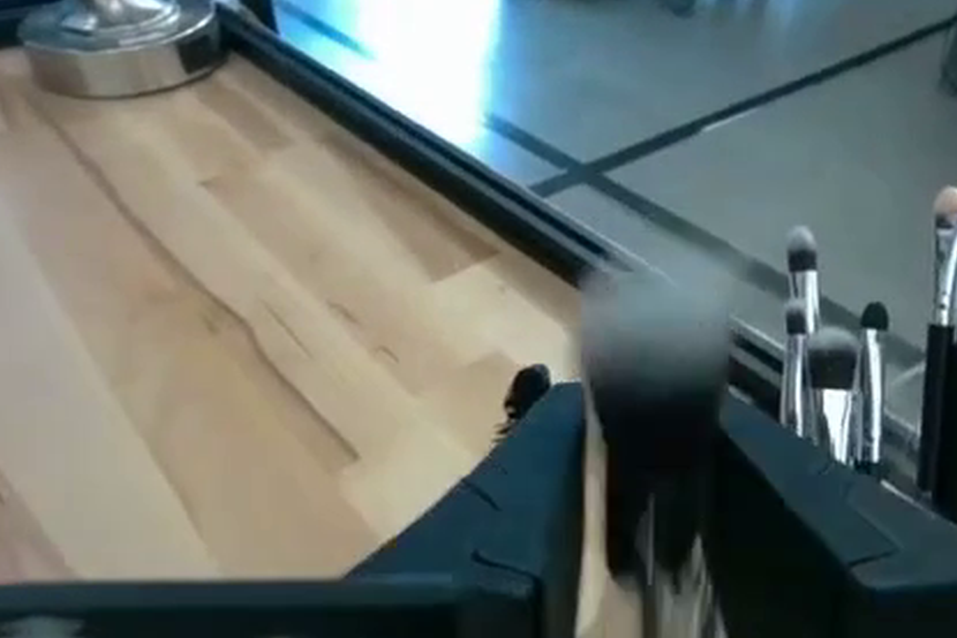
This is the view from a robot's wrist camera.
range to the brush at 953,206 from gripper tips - 13.4 cm
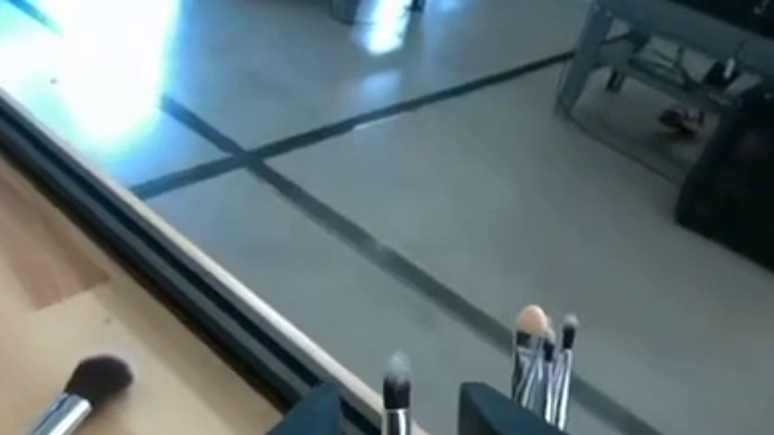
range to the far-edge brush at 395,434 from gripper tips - 3.0 cm
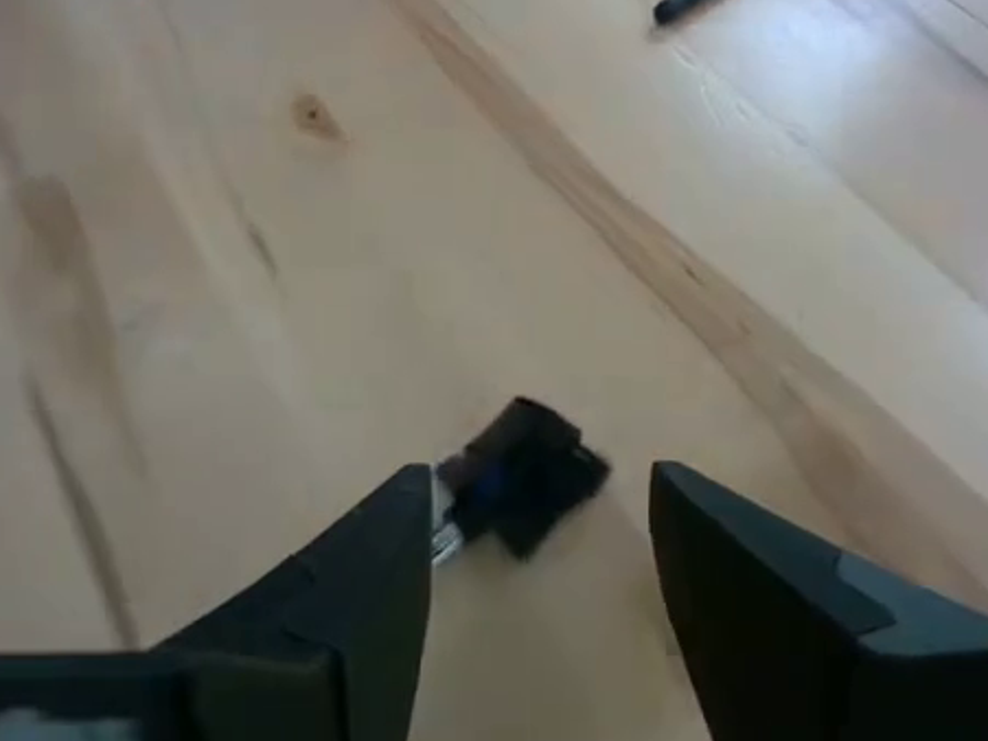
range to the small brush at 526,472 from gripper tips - 2.0 cm
